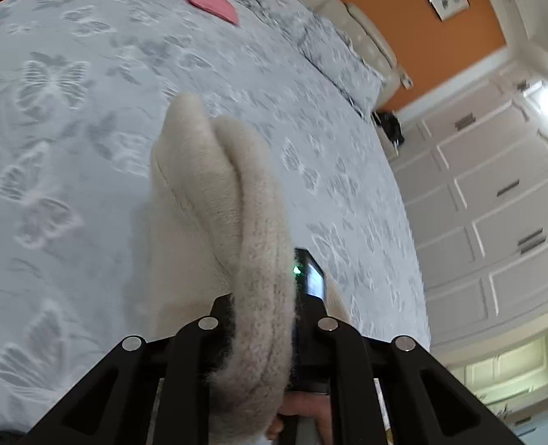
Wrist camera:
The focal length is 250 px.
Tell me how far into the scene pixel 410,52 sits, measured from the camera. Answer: Around 1593 millimetres.
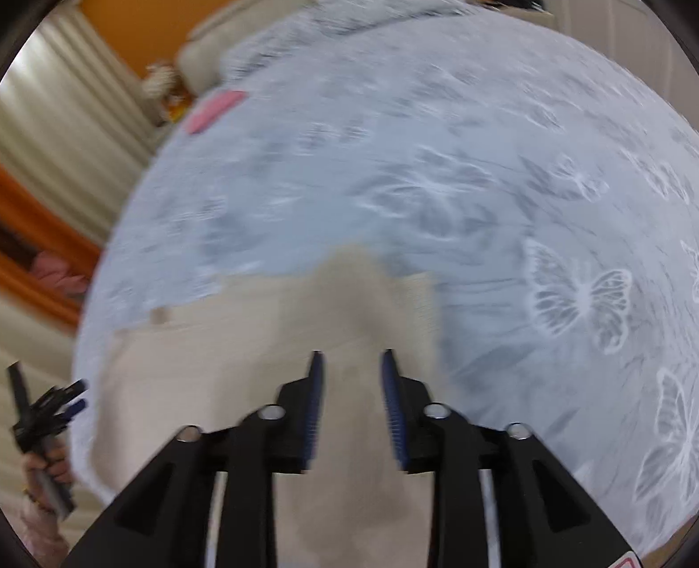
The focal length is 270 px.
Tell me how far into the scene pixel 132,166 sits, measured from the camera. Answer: Around 1282 millimetres.
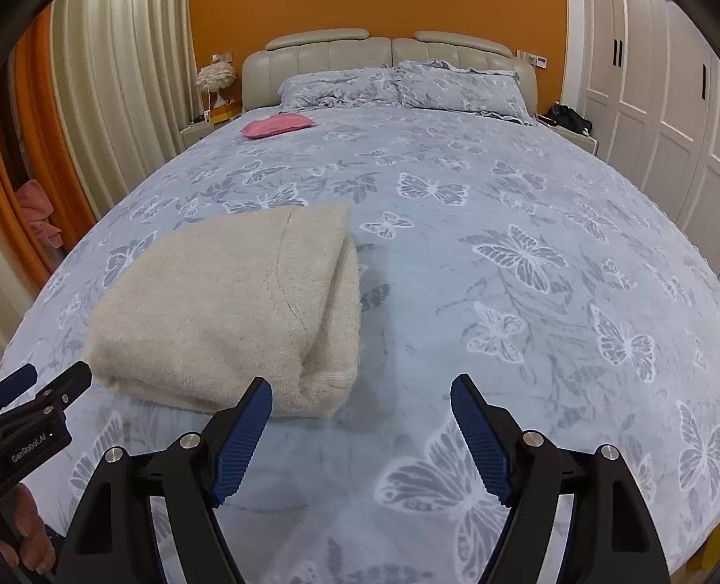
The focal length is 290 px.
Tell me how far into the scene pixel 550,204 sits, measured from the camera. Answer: Around 457 millimetres.
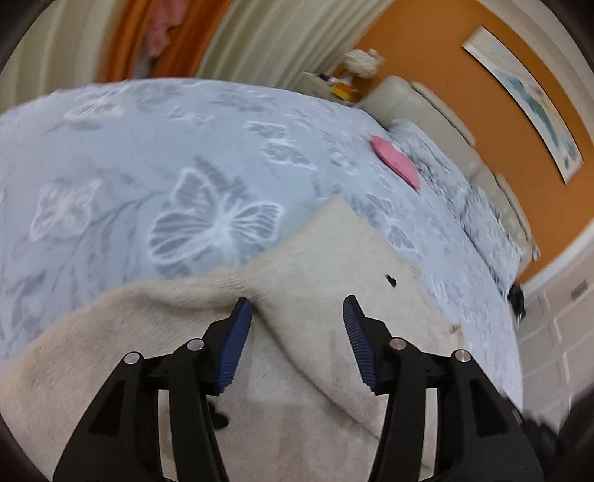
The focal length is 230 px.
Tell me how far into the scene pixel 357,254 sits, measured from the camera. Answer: Around 259 millimetres.
